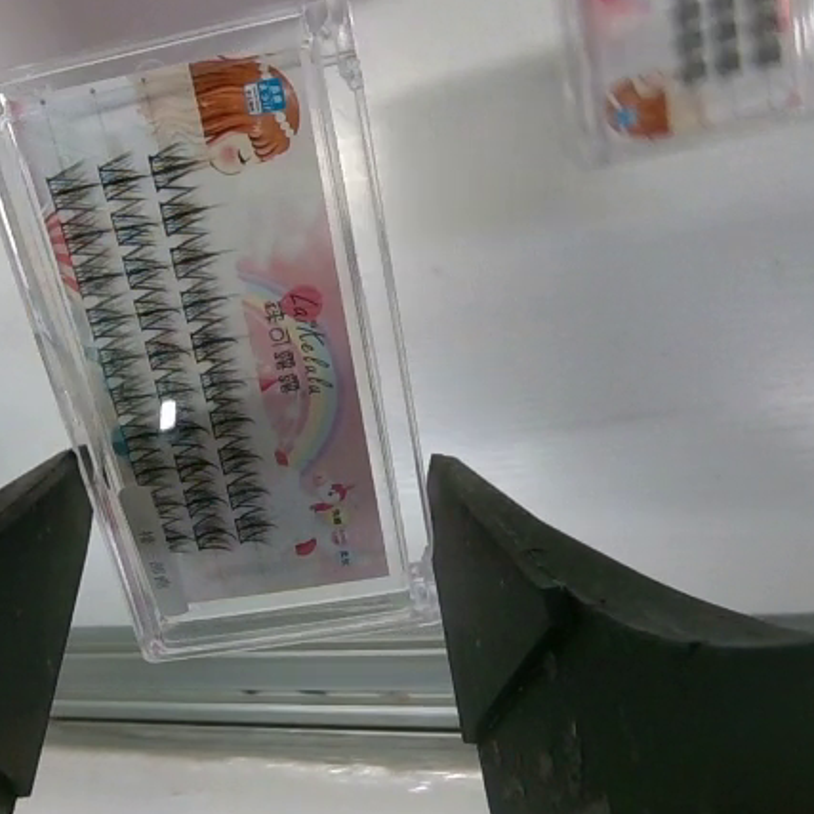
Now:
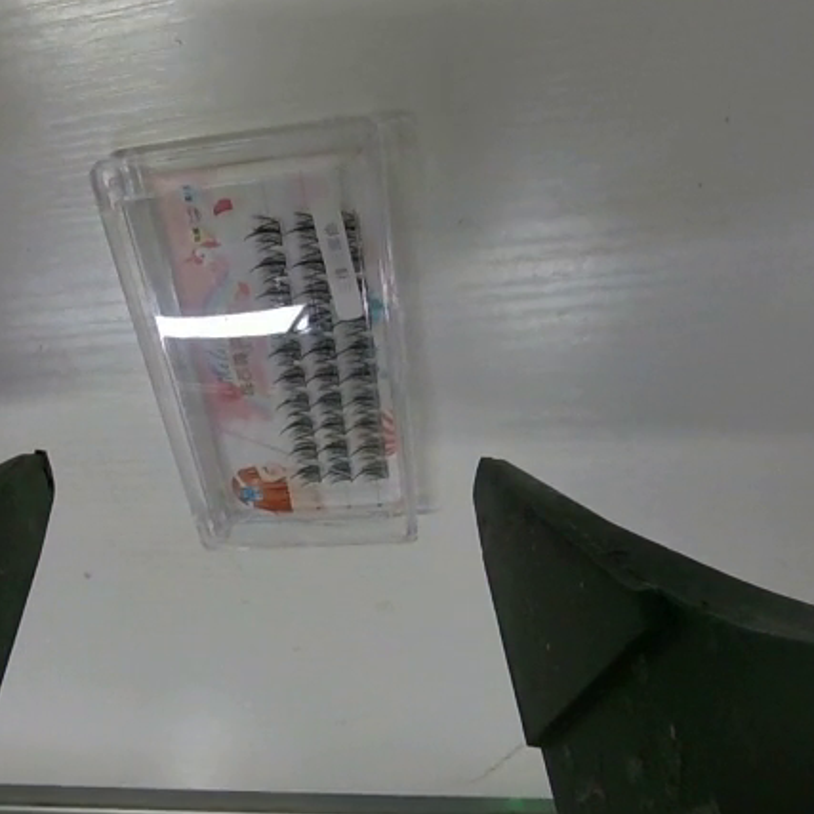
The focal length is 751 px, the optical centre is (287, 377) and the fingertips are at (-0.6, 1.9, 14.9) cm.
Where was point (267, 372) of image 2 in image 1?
out of view
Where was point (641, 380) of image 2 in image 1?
out of view
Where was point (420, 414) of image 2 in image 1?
out of view
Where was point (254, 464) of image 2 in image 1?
[629, 73]
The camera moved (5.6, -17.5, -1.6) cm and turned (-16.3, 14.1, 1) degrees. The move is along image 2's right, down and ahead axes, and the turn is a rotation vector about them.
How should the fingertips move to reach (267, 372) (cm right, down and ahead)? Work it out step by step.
In image 1: out of view, so can't triangulate
Depth ≈ 19.9 cm
Right of the camera = (x - centre x) * depth / focal length = (267 - 287) * 19.9 / 751 = -0.5 cm
Down from the camera = (y - centre y) * depth / focal length = (372 - 377) * 19.9 / 751 = -0.1 cm
Offset = (right, down, depth) - fingertips = (-0.5, -0.1, 19.9) - (-0.6, 1.9, 14.9) = (0.1, -2.0, 5.0) cm
If I closed now, would that point be between the fingertips? no
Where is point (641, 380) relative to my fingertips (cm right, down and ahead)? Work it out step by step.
In image 1: out of view, so can't triangulate
Depth ≈ 18.9 cm
Right of the camera = (x - centre x) * depth / focal length = (641 - 287) * 18.9 / 751 = 8.9 cm
Down from the camera = (y - centre y) * depth / focal length = (380 - 377) * 18.9 / 751 = 0.1 cm
Offset = (right, down, depth) - fingertips = (8.9, 0.1, 18.9) - (-0.6, 1.9, 14.9) = (9.5, -1.8, 4.0) cm
If I closed now, would that point be between the fingertips? no
